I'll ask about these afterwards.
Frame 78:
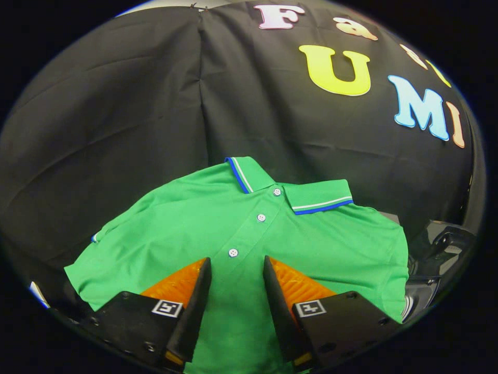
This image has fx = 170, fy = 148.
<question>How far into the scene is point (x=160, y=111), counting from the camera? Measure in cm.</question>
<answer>52.2 cm</answer>
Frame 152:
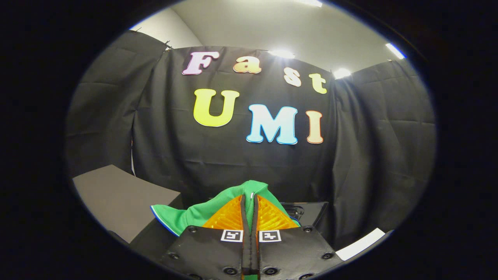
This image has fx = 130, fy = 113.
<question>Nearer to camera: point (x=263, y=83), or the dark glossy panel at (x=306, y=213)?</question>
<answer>the dark glossy panel at (x=306, y=213)</answer>
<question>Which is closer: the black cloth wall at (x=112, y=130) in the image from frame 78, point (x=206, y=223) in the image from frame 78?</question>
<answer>point (x=206, y=223) in the image from frame 78</answer>
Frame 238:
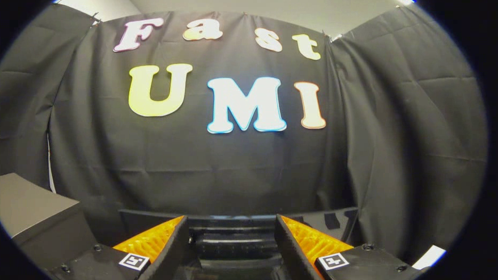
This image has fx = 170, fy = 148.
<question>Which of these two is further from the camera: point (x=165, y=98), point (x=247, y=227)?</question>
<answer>point (x=165, y=98)</answer>
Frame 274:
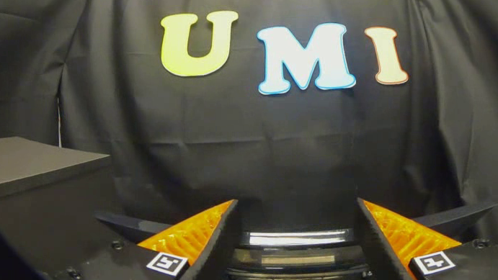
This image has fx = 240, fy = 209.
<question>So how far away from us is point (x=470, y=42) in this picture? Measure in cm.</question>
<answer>54.2 cm</answer>
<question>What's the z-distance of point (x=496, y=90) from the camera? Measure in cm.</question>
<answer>46.2 cm</answer>
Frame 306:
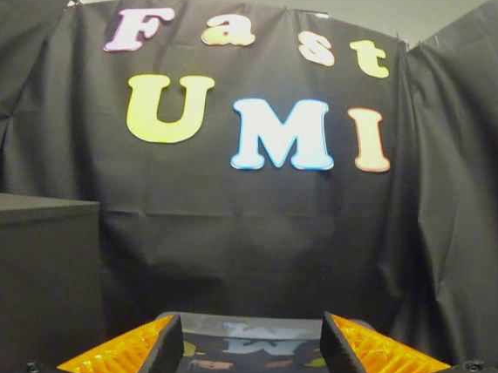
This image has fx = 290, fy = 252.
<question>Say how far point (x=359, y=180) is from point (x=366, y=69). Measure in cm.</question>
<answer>61.7 cm</answer>
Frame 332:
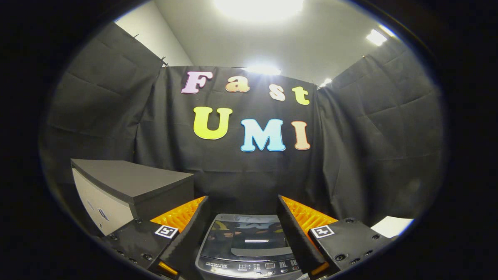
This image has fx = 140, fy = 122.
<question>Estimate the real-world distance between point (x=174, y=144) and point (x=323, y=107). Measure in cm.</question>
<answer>146.9 cm</answer>
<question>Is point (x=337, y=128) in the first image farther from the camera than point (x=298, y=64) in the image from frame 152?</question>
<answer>no</answer>
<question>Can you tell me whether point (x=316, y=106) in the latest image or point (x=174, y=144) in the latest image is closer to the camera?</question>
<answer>point (x=174, y=144) in the latest image</answer>
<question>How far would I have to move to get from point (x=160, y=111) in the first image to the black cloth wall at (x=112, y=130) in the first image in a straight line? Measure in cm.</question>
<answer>20.1 cm</answer>
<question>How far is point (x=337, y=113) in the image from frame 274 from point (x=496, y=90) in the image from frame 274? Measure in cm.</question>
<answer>63.1 cm</answer>
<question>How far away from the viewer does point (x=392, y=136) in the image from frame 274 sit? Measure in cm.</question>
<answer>78.2 cm</answer>
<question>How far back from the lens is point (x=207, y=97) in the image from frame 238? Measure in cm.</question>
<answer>74.3 cm</answer>
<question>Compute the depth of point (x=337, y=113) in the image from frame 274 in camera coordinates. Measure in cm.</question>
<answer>77.0 cm</answer>
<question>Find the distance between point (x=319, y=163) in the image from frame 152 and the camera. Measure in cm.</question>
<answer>93.2 cm</answer>
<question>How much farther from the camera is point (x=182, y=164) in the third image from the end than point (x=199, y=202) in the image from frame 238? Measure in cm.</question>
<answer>15.5 cm</answer>
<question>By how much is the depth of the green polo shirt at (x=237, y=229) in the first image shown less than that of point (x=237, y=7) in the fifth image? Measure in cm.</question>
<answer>92.8 cm</answer>
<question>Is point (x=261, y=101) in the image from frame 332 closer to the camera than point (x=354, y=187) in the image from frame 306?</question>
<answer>no</answer>
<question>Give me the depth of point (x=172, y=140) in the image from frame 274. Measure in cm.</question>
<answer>82.6 cm</answer>
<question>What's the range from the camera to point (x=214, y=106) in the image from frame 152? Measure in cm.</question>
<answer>81.2 cm</answer>
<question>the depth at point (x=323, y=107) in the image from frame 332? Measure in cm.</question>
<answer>126.3 cm</answer>
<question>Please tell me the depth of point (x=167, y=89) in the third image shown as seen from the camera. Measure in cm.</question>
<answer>71.4 cm</answer>
